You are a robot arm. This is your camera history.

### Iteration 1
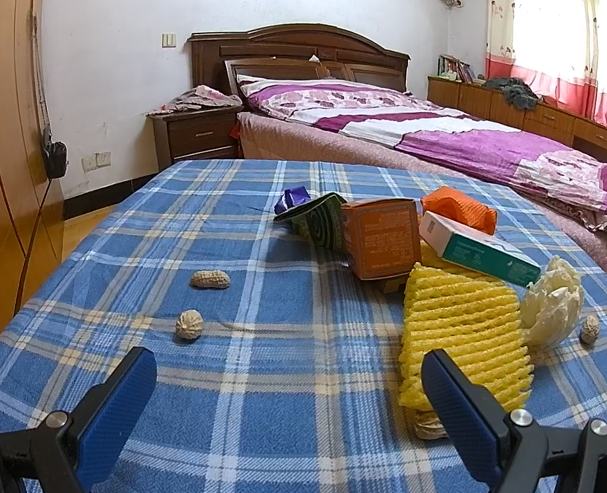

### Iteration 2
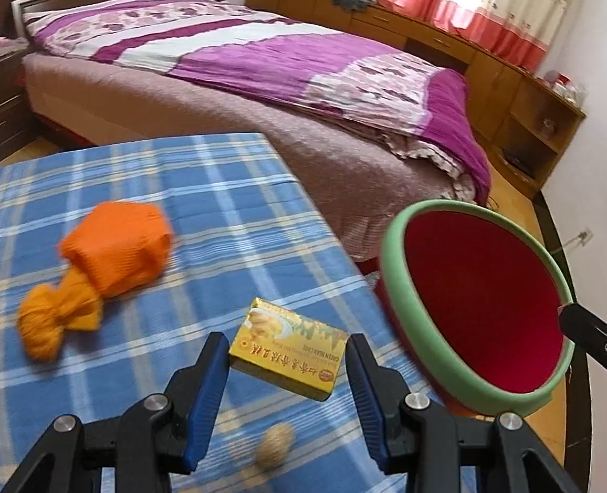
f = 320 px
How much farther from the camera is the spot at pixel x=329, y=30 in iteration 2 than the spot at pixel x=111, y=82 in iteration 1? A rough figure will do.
0.4 meters.
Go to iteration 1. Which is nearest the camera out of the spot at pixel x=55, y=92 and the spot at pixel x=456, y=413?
The spot at pixel x=456, y=413.
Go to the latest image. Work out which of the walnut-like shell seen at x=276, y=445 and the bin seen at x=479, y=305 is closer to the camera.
The walnut-like shell.
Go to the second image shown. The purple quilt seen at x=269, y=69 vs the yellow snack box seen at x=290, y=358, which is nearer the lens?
The yellow snack box.
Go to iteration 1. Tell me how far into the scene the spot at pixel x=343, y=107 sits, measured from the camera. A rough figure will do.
1.7 meters.
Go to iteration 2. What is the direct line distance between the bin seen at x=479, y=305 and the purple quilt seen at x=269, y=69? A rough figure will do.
0.7 meters.
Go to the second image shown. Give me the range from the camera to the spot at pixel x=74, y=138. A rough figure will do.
1.0 meters.
